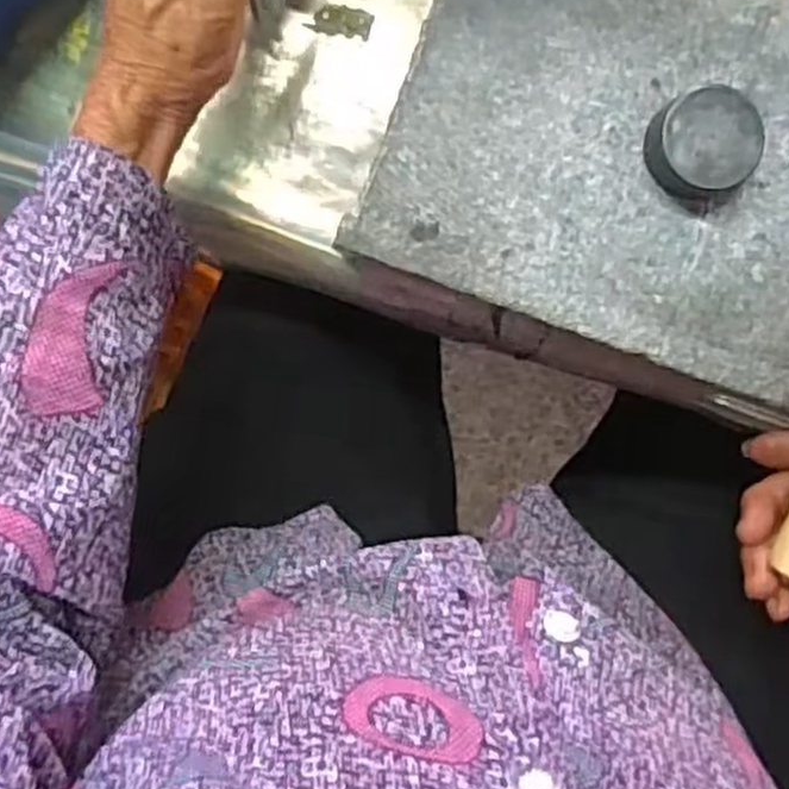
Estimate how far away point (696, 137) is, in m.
0.319
